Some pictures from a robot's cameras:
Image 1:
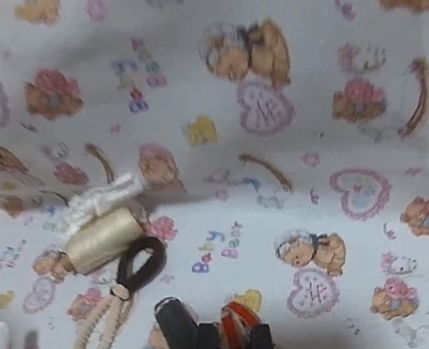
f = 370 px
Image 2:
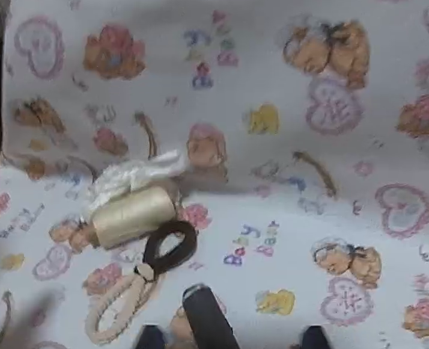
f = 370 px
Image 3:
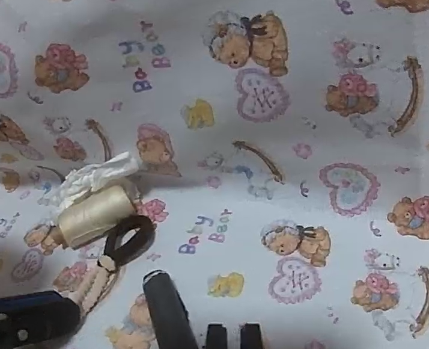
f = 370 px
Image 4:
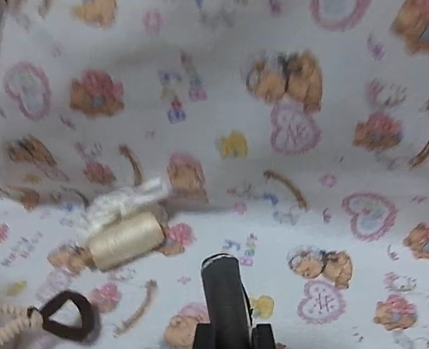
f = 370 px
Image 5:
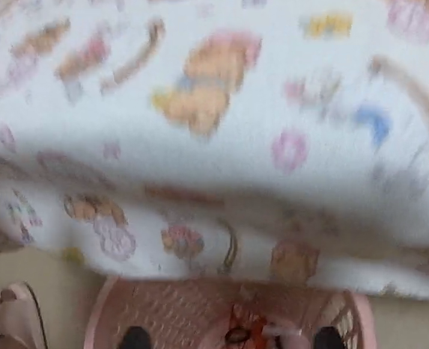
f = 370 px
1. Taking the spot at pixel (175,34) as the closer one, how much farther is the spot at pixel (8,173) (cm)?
2.7 centimeters
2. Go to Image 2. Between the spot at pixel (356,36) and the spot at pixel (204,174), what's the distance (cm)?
11.5 centimeters
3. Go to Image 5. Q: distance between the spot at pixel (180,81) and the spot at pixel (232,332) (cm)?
41.7 centimeters
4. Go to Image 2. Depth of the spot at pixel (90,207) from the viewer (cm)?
21.1 centimeters
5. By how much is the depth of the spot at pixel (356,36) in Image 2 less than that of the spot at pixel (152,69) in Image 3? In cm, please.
4.2 centimeters
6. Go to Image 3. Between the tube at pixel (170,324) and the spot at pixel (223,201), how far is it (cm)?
9.3 centimeters
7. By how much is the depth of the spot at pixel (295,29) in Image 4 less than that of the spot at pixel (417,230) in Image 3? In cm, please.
3.2 centimeters
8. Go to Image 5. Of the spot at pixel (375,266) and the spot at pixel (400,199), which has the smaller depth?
The spot at pixel (400,199)
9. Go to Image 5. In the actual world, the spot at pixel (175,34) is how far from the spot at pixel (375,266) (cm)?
12.3 centimeters
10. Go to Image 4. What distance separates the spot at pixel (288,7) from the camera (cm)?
14.8 centimeters
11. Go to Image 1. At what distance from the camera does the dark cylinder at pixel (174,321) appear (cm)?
16.0 centimeters
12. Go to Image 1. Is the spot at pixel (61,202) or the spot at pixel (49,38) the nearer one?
The spot at pixel (49,38)
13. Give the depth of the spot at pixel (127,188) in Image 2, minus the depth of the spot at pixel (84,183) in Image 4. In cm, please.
-3.4 centimeters
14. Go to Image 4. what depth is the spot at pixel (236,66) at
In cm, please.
17.1 centimeters
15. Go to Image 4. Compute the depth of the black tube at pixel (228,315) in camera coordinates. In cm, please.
12.3 centimeters
